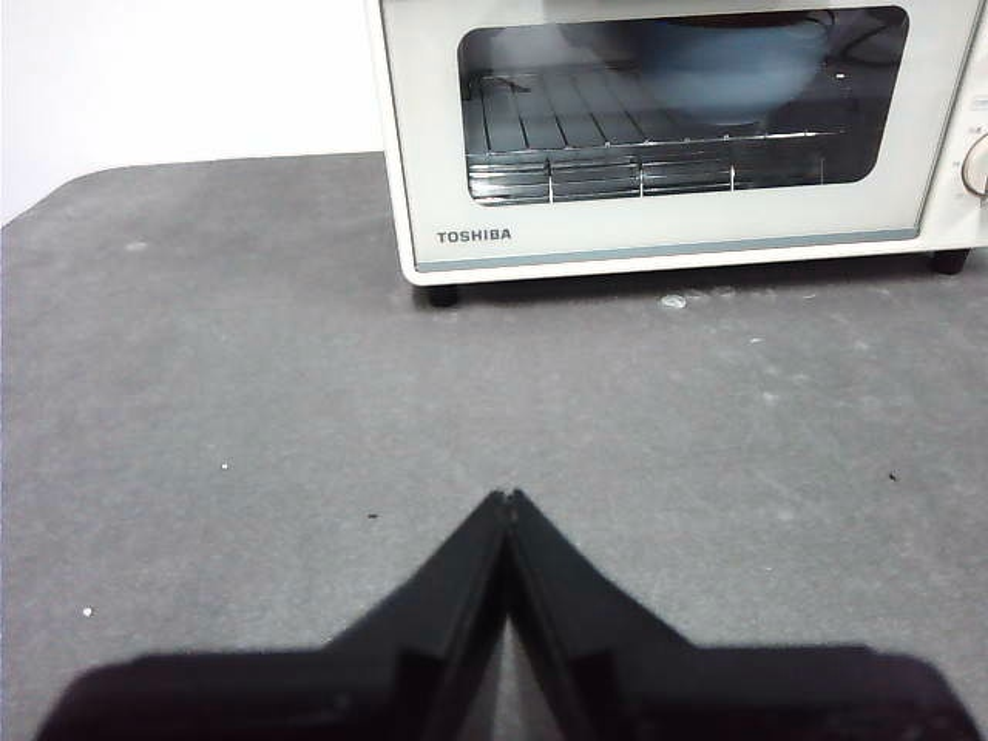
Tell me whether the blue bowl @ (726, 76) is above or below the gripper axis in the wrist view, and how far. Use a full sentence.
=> Relative to where the jaws point in the wrist view, the blue bowl @ (726, 76) is 8.6 cm up.
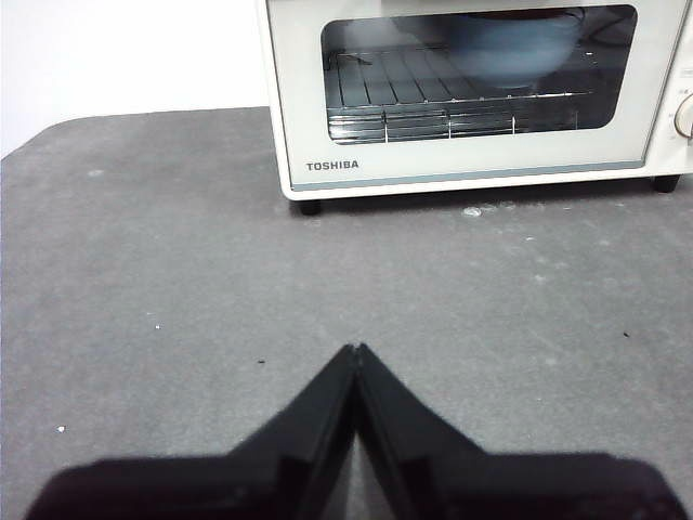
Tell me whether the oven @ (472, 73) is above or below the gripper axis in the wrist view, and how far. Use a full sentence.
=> Relative to where the jaws point in the wrist view, the oven @ (472, 73) is 7.3 cm up.
